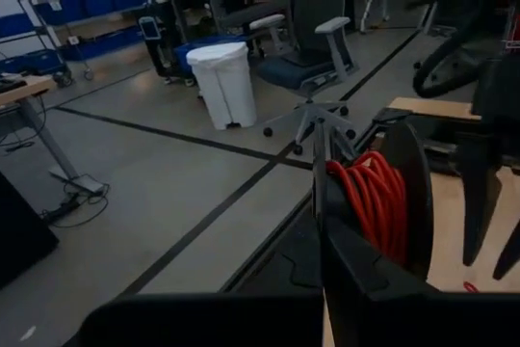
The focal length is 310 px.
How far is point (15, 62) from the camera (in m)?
3.886
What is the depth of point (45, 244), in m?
1.620
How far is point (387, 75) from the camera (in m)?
2.965
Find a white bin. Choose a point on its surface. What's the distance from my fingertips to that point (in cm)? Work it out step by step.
Where the fingertips would meet: at (324, 230), depth: about 11.0 cm
White bin: at (218, 62), depth: about 218.8 cm
Ahead = object depth - fingertip depth = 218.8 - 11.0 = 207.8 cm
Right of the fingertips: about -55.7 cm
Down from the fingertips: about -82.3 cm
Straight-line distance = sqrt(ahead^2 + right^2 + down^2) = sqrt(207.8^2 + (-55.7)^2 + (-82.3)^2) = 230.3 cm
